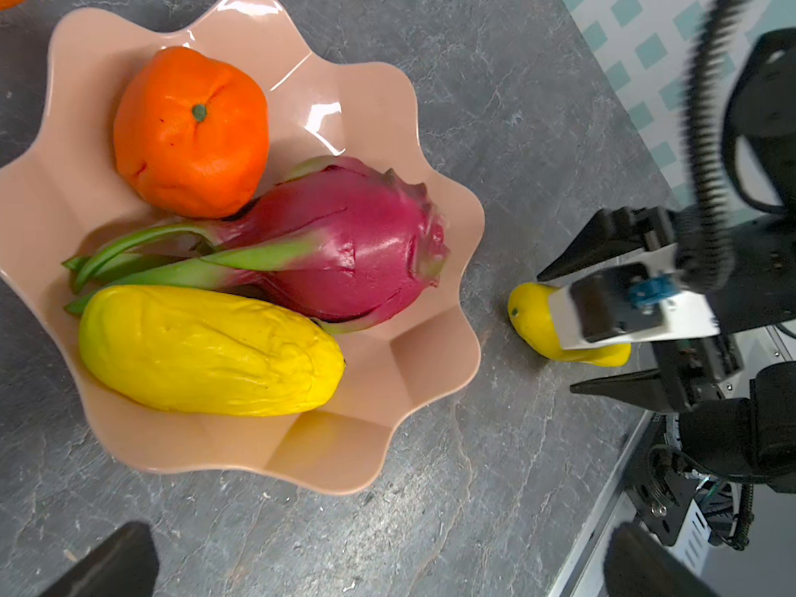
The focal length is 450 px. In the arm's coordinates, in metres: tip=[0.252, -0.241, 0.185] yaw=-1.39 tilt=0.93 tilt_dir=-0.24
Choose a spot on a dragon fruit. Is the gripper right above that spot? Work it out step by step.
Dragon fruit: at (338, 237)
Spot straight below the gripper: (212, 508)
Gap right in the picture ≈ 0.027 m
Gap up in the picture ≈ 0.113 m
Picture right, in the arm's axes = (cos(yaw), sin(yaw)) = (cos(-1.39), sin(-1.39)) = (0.180, -0.984)
Picture up, in the arm's axes = (-sin(yaw), cos(yaw)) = (0.984, 0.180)
Move = gap right × picture right + gap up × picture up = 0.027 × (0.180, -0.984) + 0.113 × (0.984, 0.180) = (0.116, -0.006) m
New position = tip + move = (0.252, -0.241) + (0.116, -0.006) = (0.368, -0.247) m
Length of the move = √(0.116² + (-0.006)²) = 0.116 m
Lined up (within 0.02 m)? 0.116 ≥ 0.02, so no
